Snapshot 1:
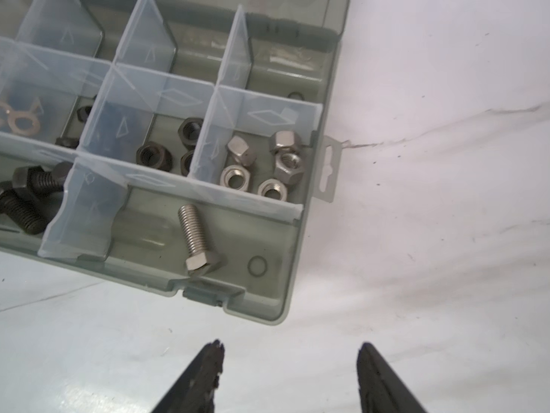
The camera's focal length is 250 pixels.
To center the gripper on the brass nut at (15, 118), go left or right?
left

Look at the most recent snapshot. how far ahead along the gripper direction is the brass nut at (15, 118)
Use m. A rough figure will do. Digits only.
0.13

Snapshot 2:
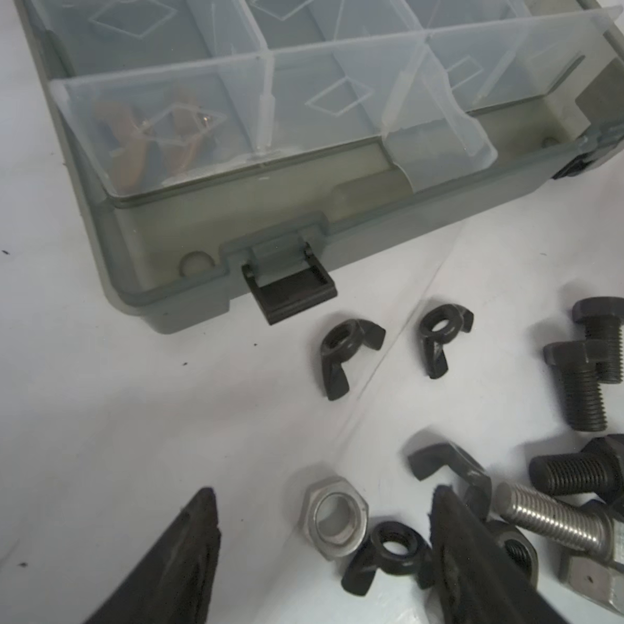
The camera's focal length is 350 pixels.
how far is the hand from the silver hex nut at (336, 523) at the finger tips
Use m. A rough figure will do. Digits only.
0.05

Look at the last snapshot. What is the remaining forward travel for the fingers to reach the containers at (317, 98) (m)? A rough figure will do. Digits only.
0.12

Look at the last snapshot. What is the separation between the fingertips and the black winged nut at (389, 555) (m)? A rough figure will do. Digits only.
0.05

